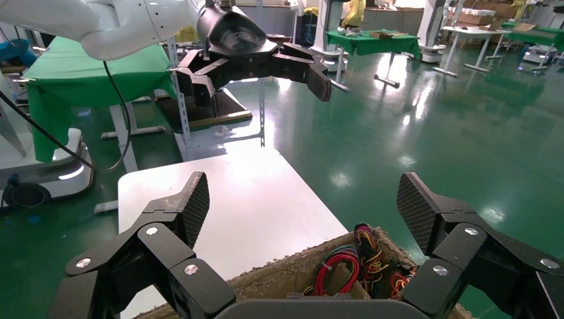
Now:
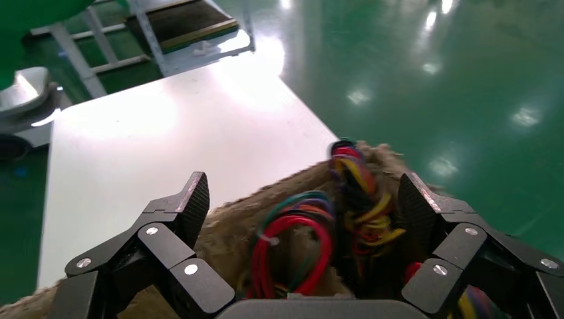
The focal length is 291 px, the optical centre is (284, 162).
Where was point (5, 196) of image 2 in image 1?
[13, 241]
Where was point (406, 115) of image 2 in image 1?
[384, 204]
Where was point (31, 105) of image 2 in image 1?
[62, 161]
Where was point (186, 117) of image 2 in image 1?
[225, 191]
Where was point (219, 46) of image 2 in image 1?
[234, 131]
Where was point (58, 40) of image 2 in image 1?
[113, 115]
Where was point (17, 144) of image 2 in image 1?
[39, 193]
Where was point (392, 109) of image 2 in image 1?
[373, 197]
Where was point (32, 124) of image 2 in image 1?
[59, 177]
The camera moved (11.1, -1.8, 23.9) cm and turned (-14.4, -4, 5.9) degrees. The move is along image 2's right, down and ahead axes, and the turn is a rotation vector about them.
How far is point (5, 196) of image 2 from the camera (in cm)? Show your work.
Match in image 1: (13, 241)
Lens distortion: small
Without the rotation = (13, 241) rotated by (14.4, 4, -5.9) degrees = (64, 187)
Shift in x = 64 - 5 = 59 px
Pixels from centre = 64 - 284 = -220 px
Depth = (focal length * move right - pixels from centre * move ahead) / shift = (291 * 11.1 - (-220) * 23.9) / 59 = (3230.1 - (-5258)) / 59 = 8488.1 / 59 = 143.9 cm
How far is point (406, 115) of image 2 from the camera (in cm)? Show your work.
Match in image 1: (384, 204)
Lens distortion: small
Without the rotation = (384, 204) rotated by (14.4, 4, -5.9) degrees = (407, 119)
Shift in y = 119 - 115 = 4 px, too small to triangulate
Depth ≈ 161.3 cm
